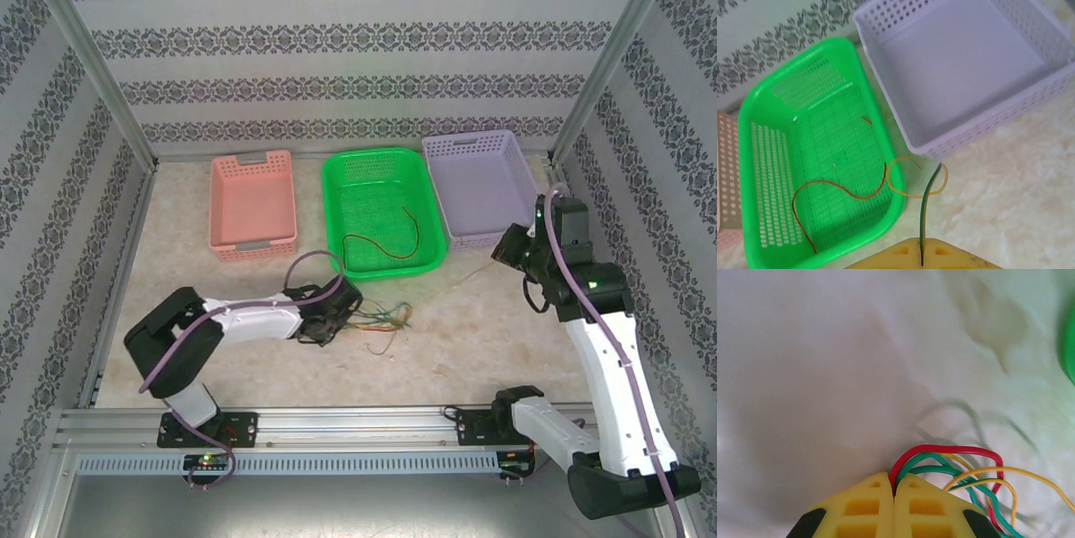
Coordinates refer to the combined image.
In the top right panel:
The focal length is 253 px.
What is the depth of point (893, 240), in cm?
39.7
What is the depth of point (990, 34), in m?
0.45
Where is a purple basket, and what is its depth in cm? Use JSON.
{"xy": [973, 65], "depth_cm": 44.5}
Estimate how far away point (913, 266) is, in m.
0.07
